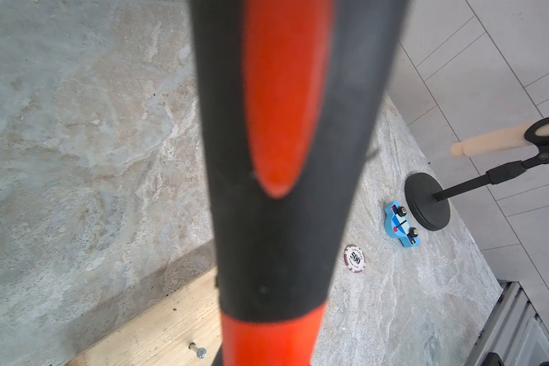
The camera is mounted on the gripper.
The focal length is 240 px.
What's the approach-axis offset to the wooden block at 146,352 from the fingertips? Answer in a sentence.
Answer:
For the fingertips to be even with the wooden block at 146,352, the arm must advance 6.6 cm.
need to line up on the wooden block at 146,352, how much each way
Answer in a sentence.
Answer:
Lining up the fingers on the wooden block at 146,352 means moving them 9.5 cm left and 10.5 cm down.
